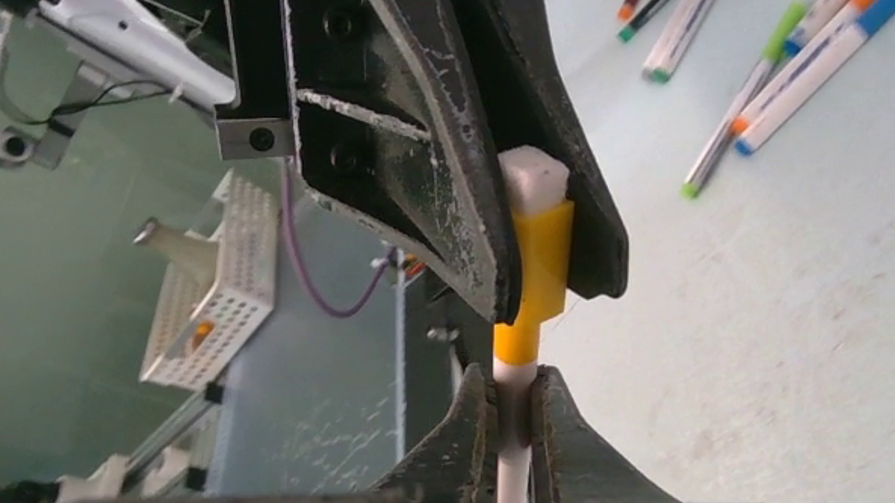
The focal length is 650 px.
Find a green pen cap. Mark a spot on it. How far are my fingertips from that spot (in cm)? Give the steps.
Where the fingertips would meet: pixel (516, 378), depth ≈ 14.9 cm
Green pen cap: pixel (795, 11), depth ≈ 40.8 cm
Forward = object depth − fingertip depth = 40.8 − 14.9 = 25.9 cm
Right of the fingertips ≈ 17.5 cm
Down from the fingertips ≈ -20.1 cm
Total distance = √(forward² + right² + down²) = √(25.9² + 17.5² + (-20.1)²) = 37.2 cm
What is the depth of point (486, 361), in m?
0.50
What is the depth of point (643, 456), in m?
0.37
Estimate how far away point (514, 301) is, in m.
0.11
